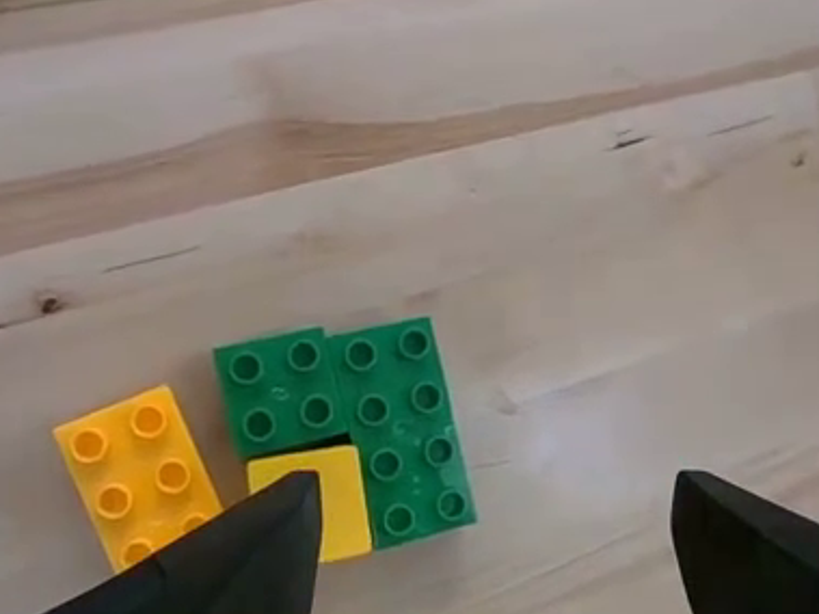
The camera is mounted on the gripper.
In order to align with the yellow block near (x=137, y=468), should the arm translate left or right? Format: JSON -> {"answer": "left"}
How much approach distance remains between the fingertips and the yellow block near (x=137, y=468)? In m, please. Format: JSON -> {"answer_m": 0.074}
